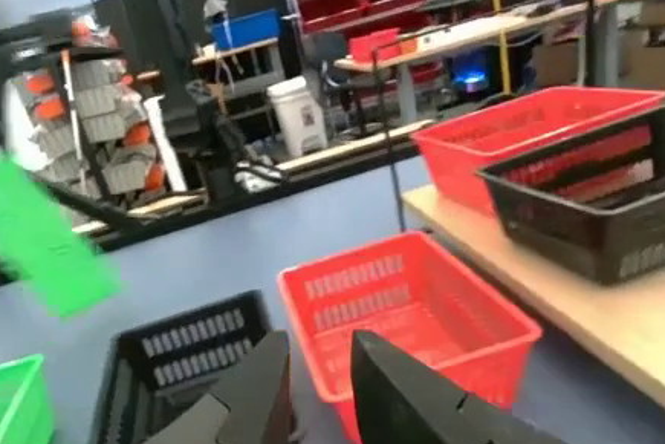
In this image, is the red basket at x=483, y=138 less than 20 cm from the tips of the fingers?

No.

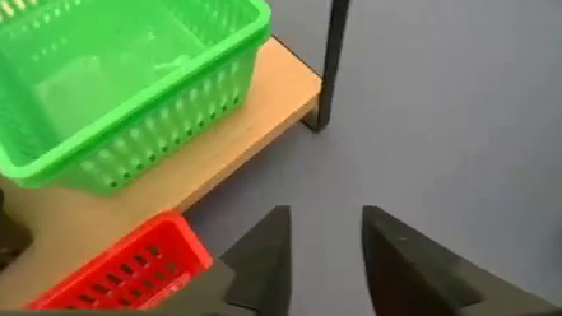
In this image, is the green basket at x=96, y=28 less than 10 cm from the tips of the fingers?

No.

